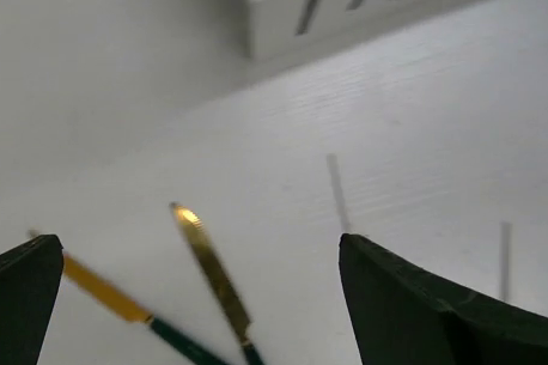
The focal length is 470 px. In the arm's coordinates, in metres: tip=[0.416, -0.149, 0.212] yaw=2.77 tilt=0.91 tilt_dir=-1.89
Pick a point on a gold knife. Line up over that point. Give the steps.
Gold knife: pixel (192, 227)
Where the gripper would land: (227, 221)
Error right in the image ≈ -0.026 m
Error up in the image ≈ -0.005 m
Image right, in the arm's axes = (cos(yaw), sin(yaw)) = (cos(2.77), sin(2.77)) = (-0.932, 0.363)
Image up, in the arm's axes = (-sin(yaw), cos(yaw)) = (-0.363, -0.932)
Move = error right · image right + error up · image up = -0.026 · (-0.932, 0.363) + (-0.005) · (-0.363, -0.932) = (0.026, -0.005) m
New position = tip + move = (0.416, -0.149) + (0.026, -0.005) = (0.442, -0.154) m
Distance to move = √(0.026² + (-0.005)²) = 0.026 m
Already lined up (within 0.02 m)? 0.026 ≥ 0.02, so no
